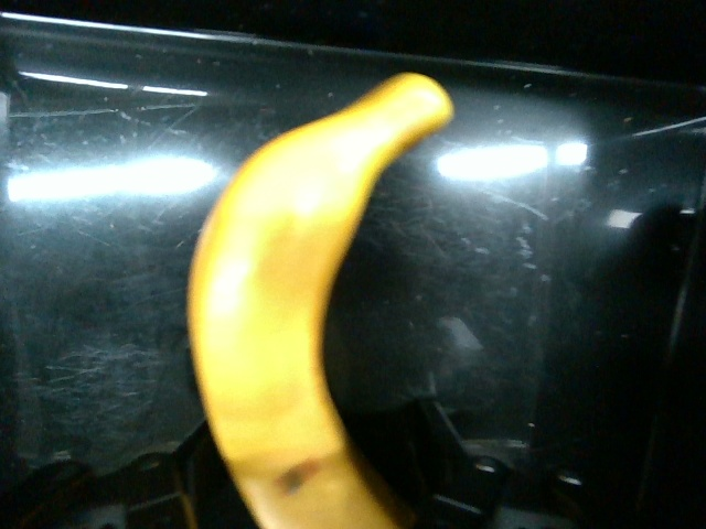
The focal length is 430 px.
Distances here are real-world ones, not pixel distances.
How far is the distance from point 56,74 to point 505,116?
0.138 metres

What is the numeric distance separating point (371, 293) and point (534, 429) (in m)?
0.073

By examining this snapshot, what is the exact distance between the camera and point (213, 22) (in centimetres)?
12.5

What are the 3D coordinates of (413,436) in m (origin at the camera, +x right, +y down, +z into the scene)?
(0.019, 0.057, 0.145)

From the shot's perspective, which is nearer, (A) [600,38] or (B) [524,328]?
(A) [600,38]

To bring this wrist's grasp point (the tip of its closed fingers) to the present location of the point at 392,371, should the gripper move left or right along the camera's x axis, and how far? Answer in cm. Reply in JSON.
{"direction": "right", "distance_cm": 2.2}

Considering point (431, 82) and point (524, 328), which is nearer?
point (431, 82)

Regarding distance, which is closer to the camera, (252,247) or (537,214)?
(252,247)

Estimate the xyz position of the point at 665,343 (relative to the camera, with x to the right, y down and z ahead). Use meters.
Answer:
(0.102, 0.024, 0.139)

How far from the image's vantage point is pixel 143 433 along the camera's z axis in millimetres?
146

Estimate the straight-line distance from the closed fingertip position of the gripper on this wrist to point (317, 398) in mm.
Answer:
58

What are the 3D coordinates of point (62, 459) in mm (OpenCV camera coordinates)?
(-103, 66, 148)

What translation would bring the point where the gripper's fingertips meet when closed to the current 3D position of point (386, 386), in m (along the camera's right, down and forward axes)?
(0.020, -0.023, -0.022)

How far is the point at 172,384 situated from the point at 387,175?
99 millimetres

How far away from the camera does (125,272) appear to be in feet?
0.453

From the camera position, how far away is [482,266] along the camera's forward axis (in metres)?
0.136

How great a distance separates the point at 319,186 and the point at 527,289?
0.247 ft

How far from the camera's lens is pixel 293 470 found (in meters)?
0.112

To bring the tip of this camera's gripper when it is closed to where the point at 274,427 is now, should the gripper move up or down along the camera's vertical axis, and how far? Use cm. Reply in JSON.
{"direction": "up", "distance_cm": 2.1}

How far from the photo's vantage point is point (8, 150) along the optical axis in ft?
0.435

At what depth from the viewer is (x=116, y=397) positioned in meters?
0.144

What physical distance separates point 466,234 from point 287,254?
2.32 inches

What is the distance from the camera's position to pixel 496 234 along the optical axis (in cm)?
13.5

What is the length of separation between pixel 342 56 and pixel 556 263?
9.3cm

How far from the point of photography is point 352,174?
113 mm
